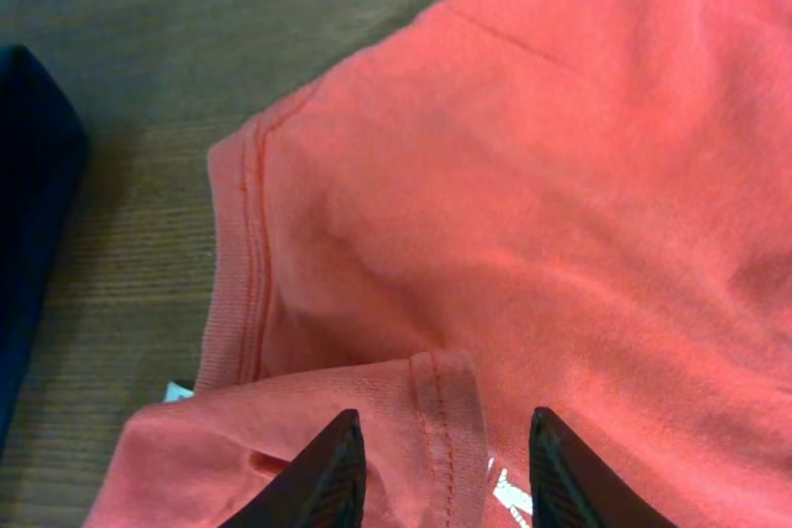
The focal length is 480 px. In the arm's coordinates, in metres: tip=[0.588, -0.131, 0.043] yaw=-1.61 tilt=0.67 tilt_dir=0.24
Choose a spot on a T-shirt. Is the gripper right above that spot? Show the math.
T-shirt: at (568, 213)
Going straight down, the gripper lands at: (460, 420)
Offset right in the image ≈ 0.027 m
Offset up in the image ≈ 0.053 m
Image right, in the arm's axes = (cos(yaw), sin(yaw)) = (cos(-1.61), sin(-1.61)) = (-0.039, -0.999)
Image up, in the arm's axes = (-sin(yaw), cos(yaw)) = (0.999, -0.039)
Move = offset right × image right + offset up × image up = 0.027 × (-0.039, -0.999) + 0.053 × (0.999, -0.039) = (0.052, -0.029) m
Goal = tip + move = (0.588, -0.131) + (0.052, -0.029) = (0.640, -0.160) m
Distance to move = √(0.052² + (-0.029)²) = 0.060 m
Lined up (within 0.02 m)? 0.060 ≥ 0.02, so no
